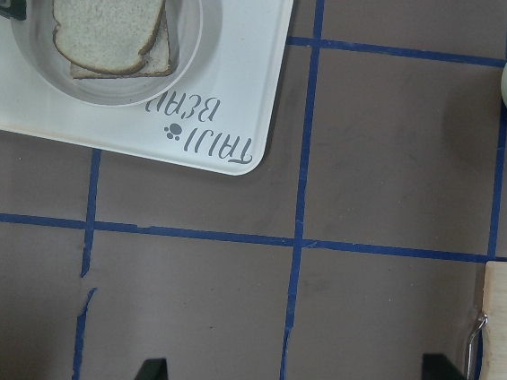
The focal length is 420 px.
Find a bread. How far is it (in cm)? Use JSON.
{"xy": [104, 36], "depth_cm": 44.7}
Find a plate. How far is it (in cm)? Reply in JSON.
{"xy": [32, 33], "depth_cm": 47.6}
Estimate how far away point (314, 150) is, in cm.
49.5
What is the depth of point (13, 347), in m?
0.481
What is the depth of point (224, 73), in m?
0.488
